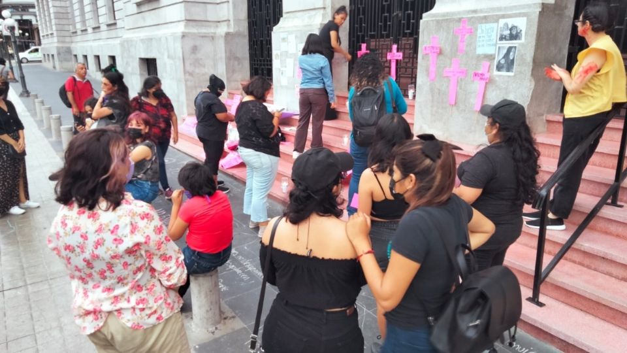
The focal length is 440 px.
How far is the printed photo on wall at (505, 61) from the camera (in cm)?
520.7
